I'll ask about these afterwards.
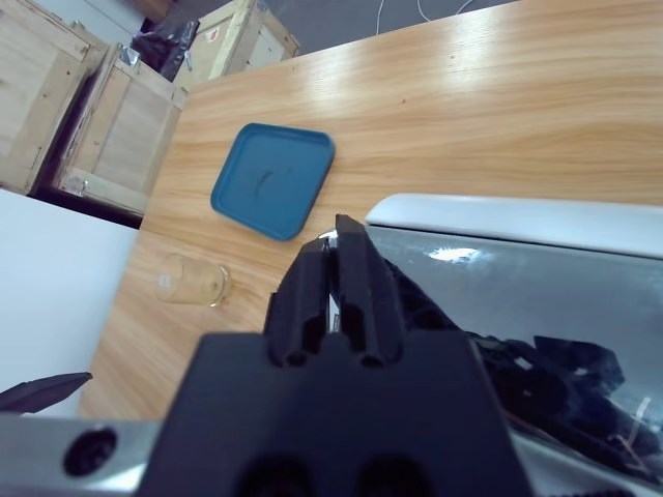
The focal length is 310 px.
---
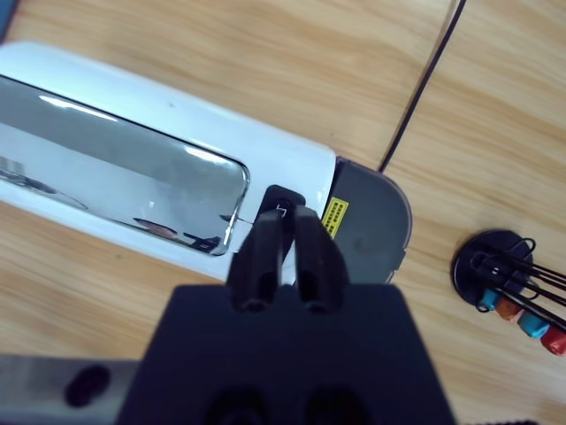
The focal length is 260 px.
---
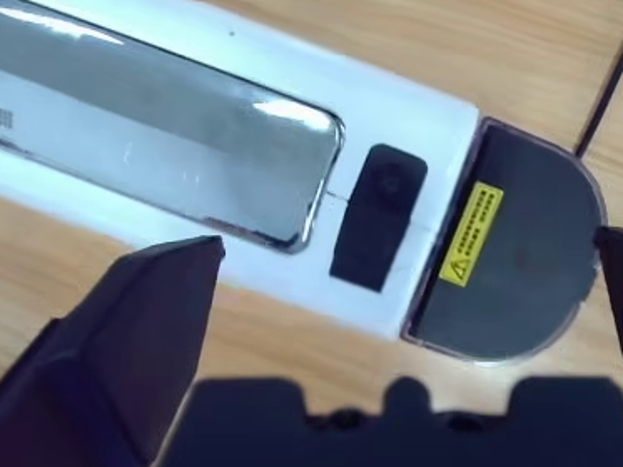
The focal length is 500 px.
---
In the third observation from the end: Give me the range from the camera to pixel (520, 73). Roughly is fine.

12 inches.

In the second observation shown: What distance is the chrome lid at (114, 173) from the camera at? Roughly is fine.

5 inches.

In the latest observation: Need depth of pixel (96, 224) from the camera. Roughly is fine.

8 inches.

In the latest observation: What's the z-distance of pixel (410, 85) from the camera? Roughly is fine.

7 inches.

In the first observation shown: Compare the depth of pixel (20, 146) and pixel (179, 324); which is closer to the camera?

Pixel (179, 324).

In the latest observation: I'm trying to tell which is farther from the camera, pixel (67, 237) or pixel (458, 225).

Pixel (67, 237).

